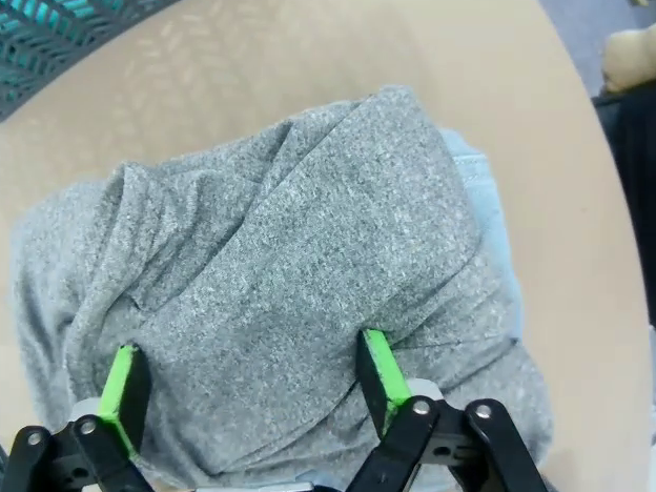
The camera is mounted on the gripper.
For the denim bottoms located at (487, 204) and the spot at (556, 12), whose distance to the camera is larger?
spot at (556, 12)
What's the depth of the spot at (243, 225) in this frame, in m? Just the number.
0.127
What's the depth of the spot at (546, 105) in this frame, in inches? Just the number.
9.0
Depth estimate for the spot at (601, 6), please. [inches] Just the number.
40.4
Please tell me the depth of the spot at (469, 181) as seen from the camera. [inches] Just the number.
5.7
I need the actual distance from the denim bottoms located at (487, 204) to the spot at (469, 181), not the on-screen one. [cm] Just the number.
1.2
